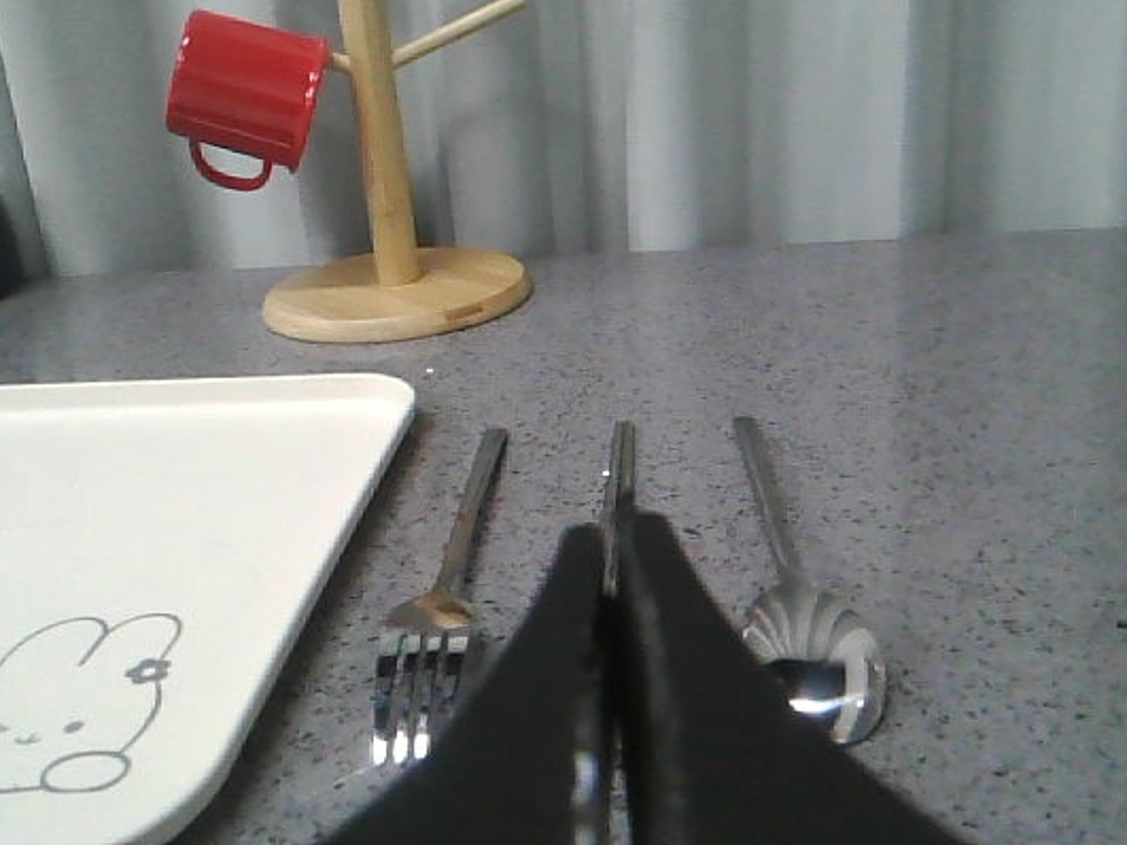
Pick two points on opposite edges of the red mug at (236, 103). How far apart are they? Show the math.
Physical size ≈ 6.7 cm
Opposite edges: (171, 87), (311, 122)
Size in the image = sqrt((311 - 171)^2 + (122 - 87)^2) = 144 px
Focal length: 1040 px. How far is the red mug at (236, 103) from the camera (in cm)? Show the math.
Depth = focal length * physical size / size in the image = 1040 * 6.7 / 144 = 48.4 cm
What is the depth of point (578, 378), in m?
0.47
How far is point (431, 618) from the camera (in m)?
0.28
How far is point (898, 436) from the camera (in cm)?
40.2
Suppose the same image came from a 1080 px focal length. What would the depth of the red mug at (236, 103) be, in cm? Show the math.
Depth = focal length * physical size / size in the image = 1080 * 6.7 / 144 = 50.2 cm
